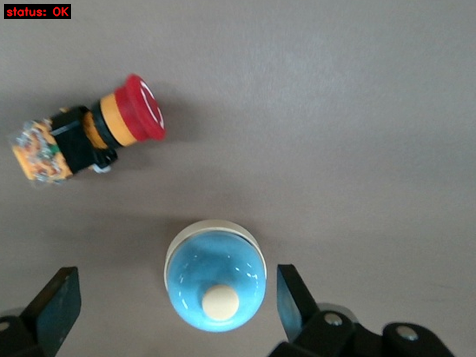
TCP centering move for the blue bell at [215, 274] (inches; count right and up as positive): (+0.8, -0.4)
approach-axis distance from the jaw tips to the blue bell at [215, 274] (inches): 0.7
